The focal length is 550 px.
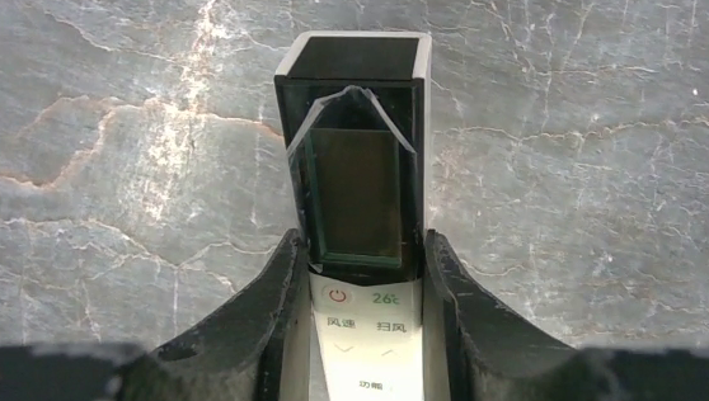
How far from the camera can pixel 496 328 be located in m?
0.09

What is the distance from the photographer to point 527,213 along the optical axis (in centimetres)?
20.4

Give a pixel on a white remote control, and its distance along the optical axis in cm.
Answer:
[366,392], 16.4 cm

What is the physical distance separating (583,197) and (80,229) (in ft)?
0.60

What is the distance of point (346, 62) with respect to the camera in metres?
0.11

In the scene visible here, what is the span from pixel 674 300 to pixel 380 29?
0.532 ft

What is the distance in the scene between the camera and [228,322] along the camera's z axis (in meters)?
0.09

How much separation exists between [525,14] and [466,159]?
0.05m

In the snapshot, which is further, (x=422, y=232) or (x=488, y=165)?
(x=488, y=165)

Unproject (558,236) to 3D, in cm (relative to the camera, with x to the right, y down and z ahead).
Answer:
(7.9, 1.4, 20.8)

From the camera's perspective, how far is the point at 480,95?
190 millimetres

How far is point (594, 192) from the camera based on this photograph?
0.669 ft

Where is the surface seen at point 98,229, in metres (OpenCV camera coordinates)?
(-0.089, 0.010, 0.194)

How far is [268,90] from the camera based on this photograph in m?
0.18

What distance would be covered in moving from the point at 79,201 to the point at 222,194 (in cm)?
4.8

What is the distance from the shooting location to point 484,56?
0.612ft

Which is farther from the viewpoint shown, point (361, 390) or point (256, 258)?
point (256, 258)

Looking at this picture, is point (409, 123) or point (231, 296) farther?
point (231, 296)
